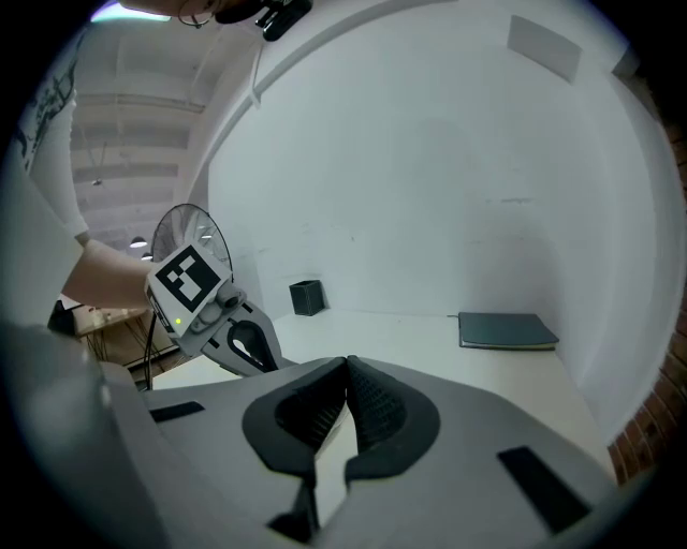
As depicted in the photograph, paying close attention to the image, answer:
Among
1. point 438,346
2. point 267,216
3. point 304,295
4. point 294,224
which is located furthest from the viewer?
point 267,216

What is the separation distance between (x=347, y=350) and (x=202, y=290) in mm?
327

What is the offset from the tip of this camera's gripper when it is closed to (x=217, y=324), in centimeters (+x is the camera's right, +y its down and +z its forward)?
(-14.4, 0.6, 5.1)

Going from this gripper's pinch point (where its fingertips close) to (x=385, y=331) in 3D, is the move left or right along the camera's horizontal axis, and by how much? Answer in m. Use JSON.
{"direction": "right", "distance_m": 0.119}

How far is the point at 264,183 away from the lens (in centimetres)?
75.6

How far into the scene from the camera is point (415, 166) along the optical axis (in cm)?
39.4

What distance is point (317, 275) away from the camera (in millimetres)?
669

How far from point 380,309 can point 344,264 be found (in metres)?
0.21

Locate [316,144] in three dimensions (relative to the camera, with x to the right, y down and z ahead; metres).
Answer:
(-0.117, -0.528, 0.546)

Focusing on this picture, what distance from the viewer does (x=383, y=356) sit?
0.33 metres

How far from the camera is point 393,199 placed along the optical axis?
450 mm

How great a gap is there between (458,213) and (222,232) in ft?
5.19

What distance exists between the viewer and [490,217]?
0.32 meters

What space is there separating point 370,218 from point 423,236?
0.569 ft

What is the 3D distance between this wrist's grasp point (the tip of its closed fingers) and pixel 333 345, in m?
0.32

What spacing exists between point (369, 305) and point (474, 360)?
36.7 cm

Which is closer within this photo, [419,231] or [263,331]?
[263,331]

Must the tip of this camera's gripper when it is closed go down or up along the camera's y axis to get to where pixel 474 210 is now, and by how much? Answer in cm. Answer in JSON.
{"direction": "up", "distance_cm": 22.1}

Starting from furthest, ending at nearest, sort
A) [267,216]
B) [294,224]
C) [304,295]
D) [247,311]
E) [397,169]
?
[267,216], [294,224], [304,295], [397,169], [247,311]

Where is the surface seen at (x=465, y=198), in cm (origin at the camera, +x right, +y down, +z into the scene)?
(31.7, -20.0, 34.7)

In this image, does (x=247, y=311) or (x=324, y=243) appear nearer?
(x=247, y=311)

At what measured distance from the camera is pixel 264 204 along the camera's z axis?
781 mm

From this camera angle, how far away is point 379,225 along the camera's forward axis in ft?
1.61

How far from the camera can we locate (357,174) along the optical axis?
490mm

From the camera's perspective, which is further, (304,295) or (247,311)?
(304,295)

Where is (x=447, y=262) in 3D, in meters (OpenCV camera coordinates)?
(0.283, -0.035, 0.407)

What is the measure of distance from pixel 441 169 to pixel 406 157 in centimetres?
11.1
